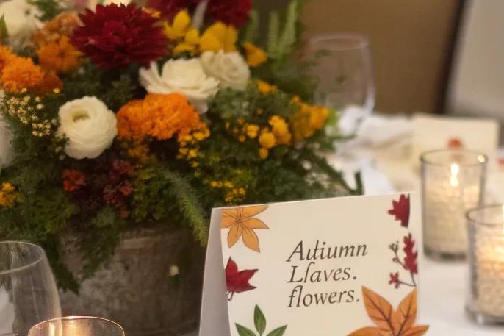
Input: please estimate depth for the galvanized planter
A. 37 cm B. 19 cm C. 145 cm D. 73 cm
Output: C. 145 cm
